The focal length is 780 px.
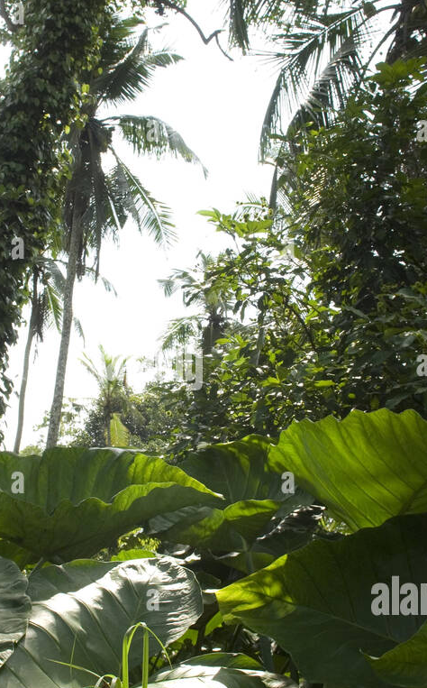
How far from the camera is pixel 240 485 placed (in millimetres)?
2535

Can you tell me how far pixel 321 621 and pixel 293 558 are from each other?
0.16 metres

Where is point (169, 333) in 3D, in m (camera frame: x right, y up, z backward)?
(-1.29, 0.30, -23.06)

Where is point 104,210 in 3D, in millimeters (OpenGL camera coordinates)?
(-2612, 3165, -18949)

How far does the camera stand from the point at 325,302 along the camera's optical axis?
4113 mm

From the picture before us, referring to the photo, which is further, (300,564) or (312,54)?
(312,54)

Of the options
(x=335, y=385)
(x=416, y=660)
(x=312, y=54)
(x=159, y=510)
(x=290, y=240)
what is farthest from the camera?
(x=312, y=54)

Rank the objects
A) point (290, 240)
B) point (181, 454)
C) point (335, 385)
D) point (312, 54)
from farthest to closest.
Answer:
point (312, 54) > point (290, 240) > point (181, 454) > point (335, 385)

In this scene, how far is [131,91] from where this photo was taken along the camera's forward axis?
18.6m

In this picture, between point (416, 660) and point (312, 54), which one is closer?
point (416, 660)

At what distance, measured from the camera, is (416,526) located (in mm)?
1763

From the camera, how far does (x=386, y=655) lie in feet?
4.17

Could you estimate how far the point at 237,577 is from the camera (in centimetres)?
255

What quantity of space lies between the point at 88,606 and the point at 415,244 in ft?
8.29

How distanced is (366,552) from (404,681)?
383 millimetres

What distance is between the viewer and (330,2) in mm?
11233

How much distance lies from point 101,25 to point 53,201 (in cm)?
194

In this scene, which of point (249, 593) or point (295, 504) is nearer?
point (249, 593)

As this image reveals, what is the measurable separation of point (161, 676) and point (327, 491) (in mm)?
592

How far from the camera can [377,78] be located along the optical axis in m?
3.72

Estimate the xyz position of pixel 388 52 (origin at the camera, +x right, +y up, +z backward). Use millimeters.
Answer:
(1993, 3320, -9516)

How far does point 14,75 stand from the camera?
289 inches

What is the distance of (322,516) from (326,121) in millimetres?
9016
